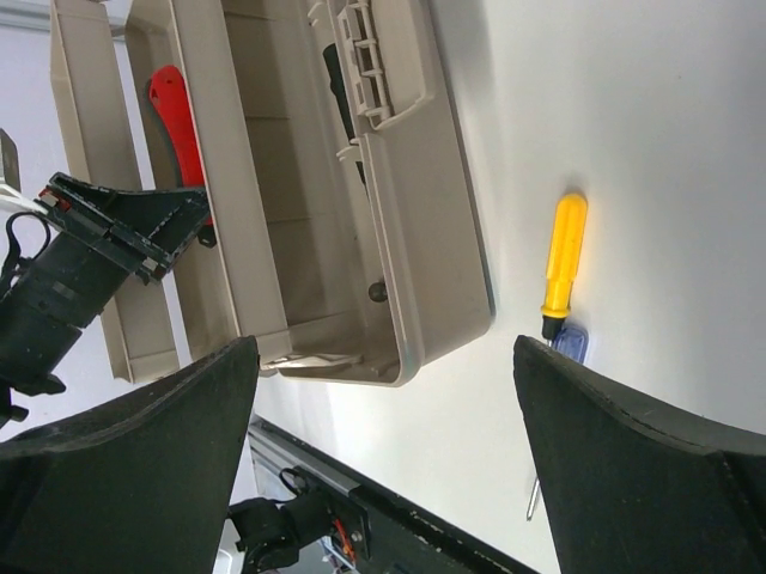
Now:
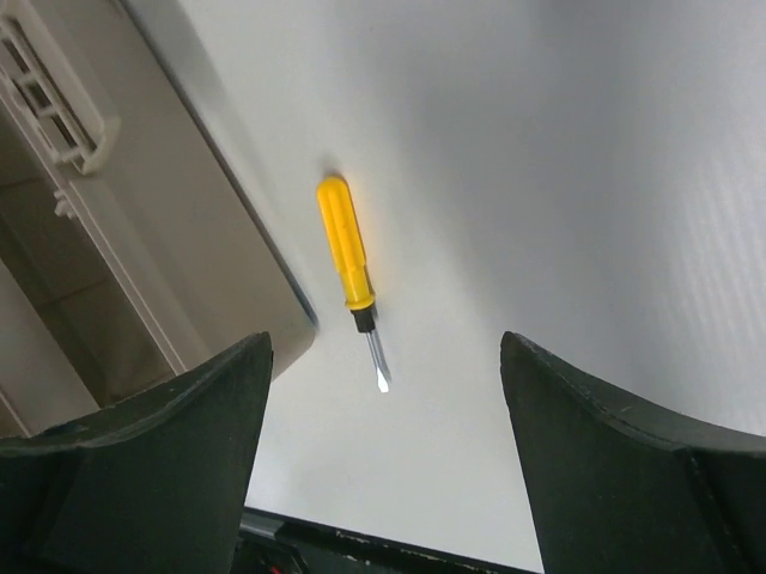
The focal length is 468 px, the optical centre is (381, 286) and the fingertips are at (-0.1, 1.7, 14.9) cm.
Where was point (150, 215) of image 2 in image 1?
[407, 179]
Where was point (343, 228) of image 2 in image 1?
[571, 242]
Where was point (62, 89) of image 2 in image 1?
[385, 57]
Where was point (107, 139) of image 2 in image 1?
[413, 108]
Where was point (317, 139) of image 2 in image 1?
[574, 160]
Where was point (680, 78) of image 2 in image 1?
out of view
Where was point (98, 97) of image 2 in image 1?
[422, 72]
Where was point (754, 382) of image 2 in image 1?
out of view
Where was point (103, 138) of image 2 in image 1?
[412, 106]
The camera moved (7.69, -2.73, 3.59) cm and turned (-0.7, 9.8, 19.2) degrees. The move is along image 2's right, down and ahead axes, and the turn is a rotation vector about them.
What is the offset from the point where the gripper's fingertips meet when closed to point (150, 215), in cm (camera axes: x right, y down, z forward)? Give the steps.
Same point in image 1: (407, 179)
Lens distortion: small
Corrected for the turn = (407, 179) rotated by (0.7, -9.8, -19.2) degrees = (290, 183)
Parallax in x = 290 - 150 = 140 px
Pixels from centre = 290 - 381 = -91 px
Depth = (focal length · move right - pixels from centre · move ahead) / parallax = (468 · 7.69 - (-91) · 3.59) / 140 = (3598.92 - (-326.69)) / 140 = 3925.61 / 140 = 28.0 cm
Right of the camera = (x - centre x) · depth / focal length = (150 - 381) · 28.0 / 468 = -13.8 cm
Down from the camera = (y - centre y) · depth / focal length = (215 - 286) · 28.0 / 468 = -4.2 cm
From the fingertips = (right, down, depth) - fingertips = (-13.8, -4.2, 28.0) - (-0.1, 1.7, 14.9) = (-13.7, -5.9, 13.1) cm
Between the fingers? no
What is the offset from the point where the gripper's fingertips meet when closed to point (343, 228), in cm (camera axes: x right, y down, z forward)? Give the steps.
Same point in image 1: (571, 242)
Lens distortion: small
Corrected for the turn = (571, 242) rotated by (0.7, -9.8, -19.2) degrees = (460, 194)
Parallax in x = 460 - 343 = 117 px
Pixels from centre = 460 - 381 = 79 px
Depth = (focal length · move right - pixels from centre · move ahead) / parallax = (468 · 7.69 - 79 · 3.59) / 117 = (3598.92 - 283.61) / 117 = 3315.31 / 117 = 28.3 cm
Right of the camera = (x - centre x) · depth / focal length = (343 - 381) · 28.3 / 468 = -2.3 cm
Down from the camera = (y - centre y) · depth / focal length = (228 - 286) · 28.3 / 468 = -3.5 cm
From the fingertips = (right, down, depth) - fingertips = (-2.3, -3.5, 28.3) - (-0.1, 1.7, 14.9) = (-2.2, -5.2, 13.4) cm
Between the fingers? no
